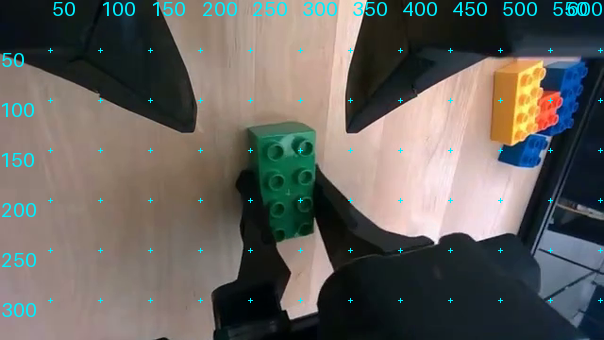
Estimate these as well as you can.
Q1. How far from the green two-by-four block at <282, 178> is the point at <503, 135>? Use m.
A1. 0.217

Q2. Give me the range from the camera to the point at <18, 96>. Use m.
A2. 0.117

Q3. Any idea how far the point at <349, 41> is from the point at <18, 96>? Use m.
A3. 0.156

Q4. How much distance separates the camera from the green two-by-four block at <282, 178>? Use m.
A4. 0.159

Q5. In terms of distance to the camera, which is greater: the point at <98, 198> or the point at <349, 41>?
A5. point at <349, 41>

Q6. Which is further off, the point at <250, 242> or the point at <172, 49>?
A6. point at <250, 242>

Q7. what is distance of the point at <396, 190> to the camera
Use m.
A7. 0.240

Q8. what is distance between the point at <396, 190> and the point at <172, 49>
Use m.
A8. 0.196

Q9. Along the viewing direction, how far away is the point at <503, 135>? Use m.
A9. 0.264

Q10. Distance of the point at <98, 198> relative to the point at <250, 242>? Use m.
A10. 0.074

